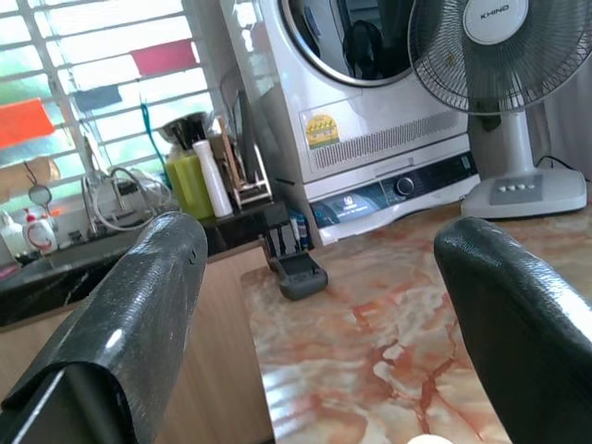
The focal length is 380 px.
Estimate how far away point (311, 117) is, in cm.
94.5
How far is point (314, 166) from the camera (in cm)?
96.7
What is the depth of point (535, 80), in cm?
67.6
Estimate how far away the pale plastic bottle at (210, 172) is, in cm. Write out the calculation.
Physical size ≈ 23.2 cm
Edge pixels: (200, 140), (225, 216)
Size in the image = sqrt((225 - 200)^2 + (216 - 140)^2) = 80 px
Distance = focal length * physical size / size in the image = 380 * 23.2 / 80 = 110.2 cm
